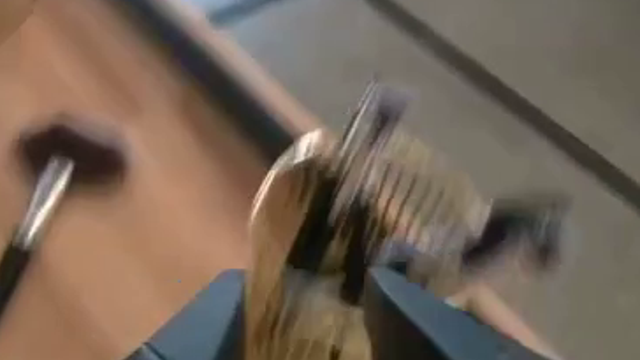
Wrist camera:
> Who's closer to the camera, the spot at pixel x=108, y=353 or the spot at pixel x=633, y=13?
the spot at pixel x=108, y=353
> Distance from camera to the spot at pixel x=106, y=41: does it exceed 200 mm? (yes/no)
yes
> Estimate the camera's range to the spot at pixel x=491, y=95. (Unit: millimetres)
1653 mm
